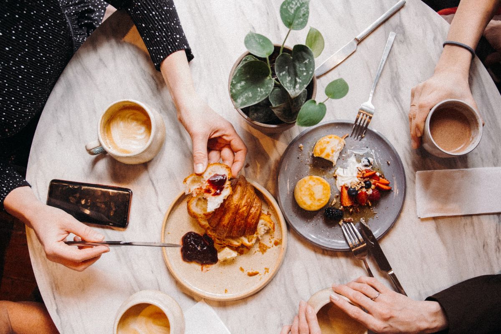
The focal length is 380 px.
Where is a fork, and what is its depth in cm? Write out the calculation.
Pixel: (368, 105)
Opposite edges: (355, 138), (393, 31)
Apparent size = √((393 - 355)² + (138 - 31)²) = 114 px
Actual size ≈ 19.9 cm
Distance = focal length · actual size / apparent size = 380 · 19.9 / 114 = 66.3 cm
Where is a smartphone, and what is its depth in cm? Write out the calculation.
Pixel: (92, 203)
Opposite edges: (49, 191), (128, 211)
Apparent size = √((128 - 49)² + (211 - 191)²) = 81 px
Actual size ≈ 14.0 cm
Distance = focal length · actual size / apparent size = 380 · 14.0 / 81 = 65.7 cm
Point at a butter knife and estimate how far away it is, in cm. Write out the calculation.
Pixel: (121, 243)
Opposite edges: (64, 242), (181, 246)
Apparent size = √((181 - 64)² + (246 - 242)²) = 117 px
Actual size ≈ 19.0 cm
Distance = focal length · actual size / apparent size = 380 · 19.0 / 117 = 61.7 cm
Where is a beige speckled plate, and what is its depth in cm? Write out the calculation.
Pixel: (230, 270)
Opposite edges: (163, 251), (283, 256)
Apparent size = √((283 - 163)² + (256 - 251)²) = 120 px
Actual size ≈ 20.6 cm
Distance = focal length · actual size / apparent size = 380 · 20.6 / 120 = 65.2 cm
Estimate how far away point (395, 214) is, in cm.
64.8
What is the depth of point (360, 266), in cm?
66.0
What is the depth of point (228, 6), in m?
0.679
